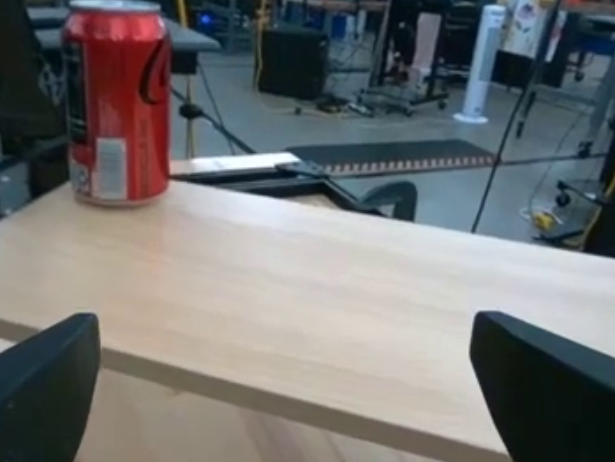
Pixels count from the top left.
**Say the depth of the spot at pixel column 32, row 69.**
approximately 21.5 inches

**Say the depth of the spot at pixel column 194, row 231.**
approximately 13.7 inches

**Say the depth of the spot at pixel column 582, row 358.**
approximately 3.5 inches

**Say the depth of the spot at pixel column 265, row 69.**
approximately 183.3 inches

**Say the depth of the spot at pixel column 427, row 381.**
approximately 9.8 inches

